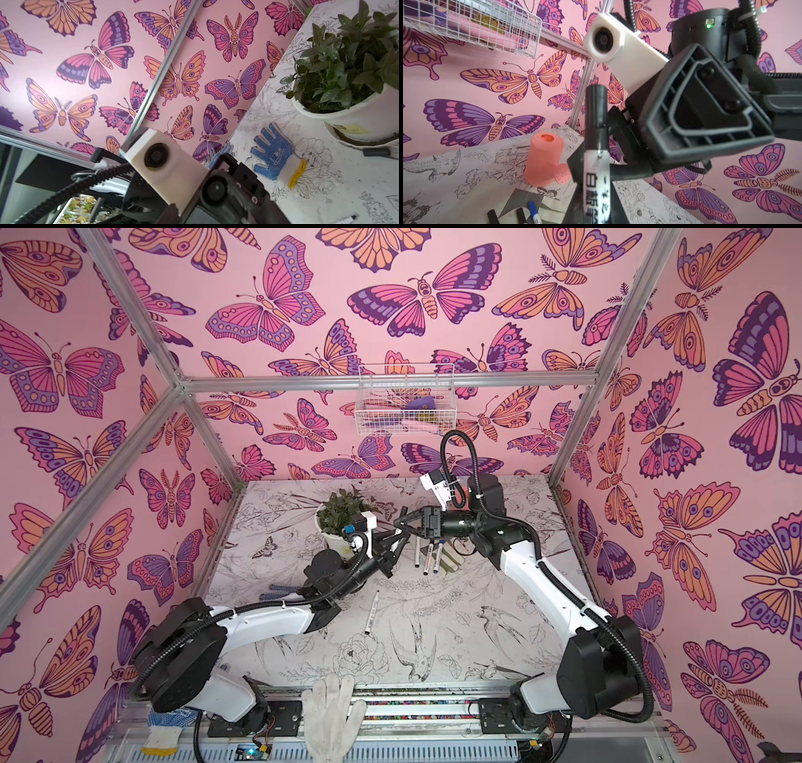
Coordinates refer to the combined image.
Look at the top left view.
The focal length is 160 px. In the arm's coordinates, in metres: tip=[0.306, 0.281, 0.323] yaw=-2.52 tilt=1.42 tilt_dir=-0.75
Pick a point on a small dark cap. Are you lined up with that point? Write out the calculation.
Small dark cap: at (376, 151)
Spot straight below the gripper: (251, 221)
Offset right in the picture ≈ 0.065 m
Offset up in the picture ≈ 0.139 m
Picture right, in the arm's axes = (cos(yaw), sin(yaw)) = (cos(-2.52), sin(-2.52)) = (-0.813, -0.582)
Picture up, in the arm's axes = (-sin(yaw), cos(yaw)) = (0.582, -0.813)
Move = offset right × picture right + offset up × picture up = 0.065 × (-0.813, -0.582) + 0.139 × (0.582, -0.813) = (0.028, -0.151) m
New position = tip + move = (0.306, 0.281) + (0.028, -0.151) = (0.334, 0.130) m
Distance to move = √(0.028² + (-0.151)²) = 0.154 m
Lined up (within 0.02 m)? 0.154 ≥ 0.02, so no
